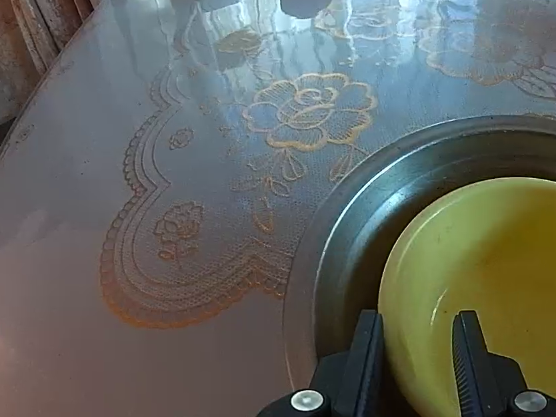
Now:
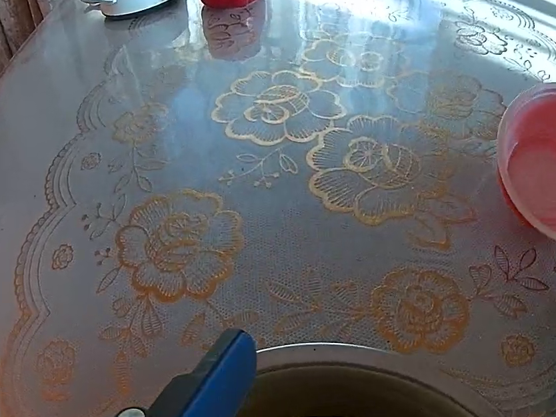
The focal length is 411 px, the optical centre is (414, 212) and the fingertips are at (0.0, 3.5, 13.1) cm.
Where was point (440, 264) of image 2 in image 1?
[555, 110]
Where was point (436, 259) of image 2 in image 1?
[550, 107]
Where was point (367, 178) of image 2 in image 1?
[475, 55]
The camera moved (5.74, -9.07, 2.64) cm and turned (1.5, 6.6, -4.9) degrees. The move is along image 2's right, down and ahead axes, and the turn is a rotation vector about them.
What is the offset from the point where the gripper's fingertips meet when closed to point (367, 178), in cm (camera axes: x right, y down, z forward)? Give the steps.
In image 1: (475, 55)
Lens distortion: too large to triangulate
Depth ≈ 29.5 cm
Right of the camera = (x - centre x) * depth / focal length = (367 - 414) * 29.5 / 411 = -3.4 cm
Down from the camera = (y - centre y) * depth / focal length = (178 - 212) * 29.5 / 411 = -2.4 cm
From the fingertips = (right, down, depth) - fingertips = (-3.4, -2.4, 29.5) - (0.0, 3.5, 13.1) = (-3.4, -5.9, 16.4) cm
Between the fingers? no
